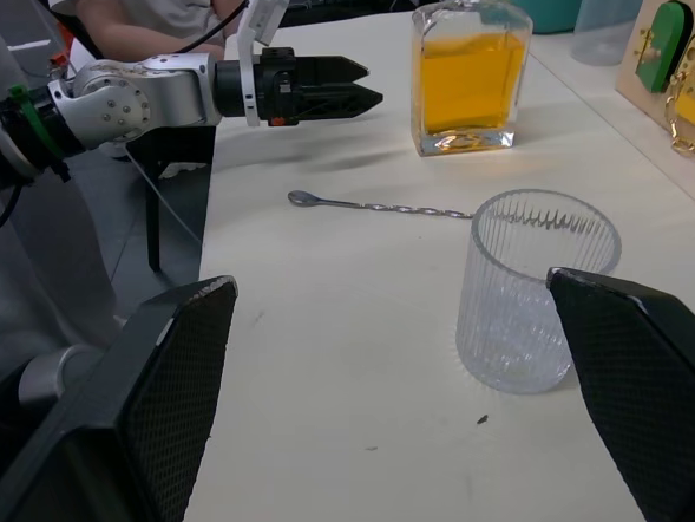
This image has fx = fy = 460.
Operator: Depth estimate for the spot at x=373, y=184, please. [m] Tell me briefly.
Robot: Estimated at 0.405 m.
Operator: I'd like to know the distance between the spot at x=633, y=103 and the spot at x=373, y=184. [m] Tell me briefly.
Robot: Around 0.292 m, point to point.
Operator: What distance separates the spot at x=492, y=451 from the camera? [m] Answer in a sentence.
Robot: I'd estimate 0.239 m.
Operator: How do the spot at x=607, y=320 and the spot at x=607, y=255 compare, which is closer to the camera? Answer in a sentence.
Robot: The spot at x=607, y=320 is closest.
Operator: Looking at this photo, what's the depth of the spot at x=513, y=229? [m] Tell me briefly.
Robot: About 0.252 m.
